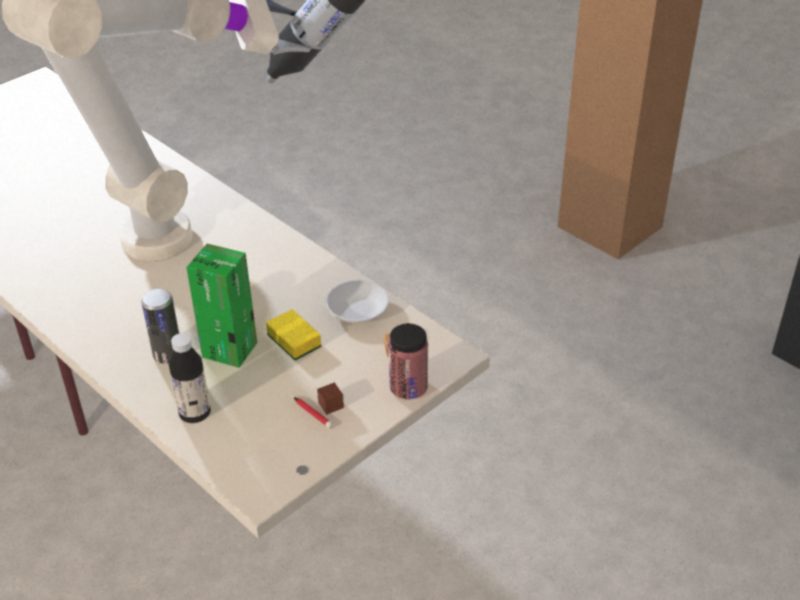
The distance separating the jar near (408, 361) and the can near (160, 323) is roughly 0.43 metres.
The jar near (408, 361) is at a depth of 1.81 metres.
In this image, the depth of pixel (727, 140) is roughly 4.20 metres.
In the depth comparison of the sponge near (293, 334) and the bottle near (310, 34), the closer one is the sponge.
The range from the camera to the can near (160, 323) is 1.88 metres.
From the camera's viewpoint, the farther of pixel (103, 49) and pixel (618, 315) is pixel (103, 49).
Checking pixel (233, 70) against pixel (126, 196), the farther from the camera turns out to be pixel (233, 70).
